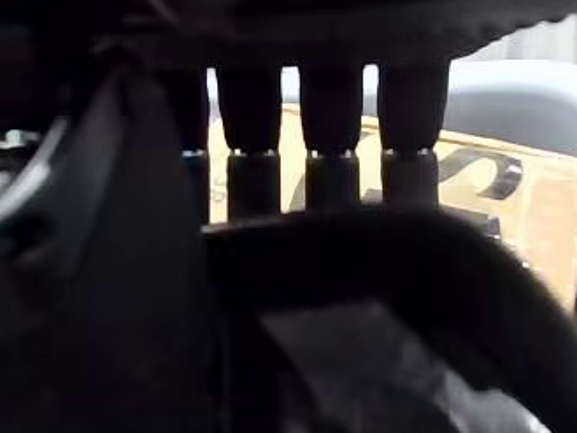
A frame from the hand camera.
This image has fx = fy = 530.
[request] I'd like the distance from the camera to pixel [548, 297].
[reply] Its depth is about 9.4 centimeters.
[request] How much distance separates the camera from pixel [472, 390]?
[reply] It's 9.6 centimeters away.
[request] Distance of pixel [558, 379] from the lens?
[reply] Its depth is about 9.0 centimeters.
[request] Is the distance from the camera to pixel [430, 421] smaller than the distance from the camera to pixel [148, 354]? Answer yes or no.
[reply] no
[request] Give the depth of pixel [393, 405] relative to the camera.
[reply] Around 9.2 centimeters.
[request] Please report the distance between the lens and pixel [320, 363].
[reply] About 8.9 centimeters from the camera.
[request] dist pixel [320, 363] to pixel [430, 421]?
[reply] Close to 2.1 centimeters.
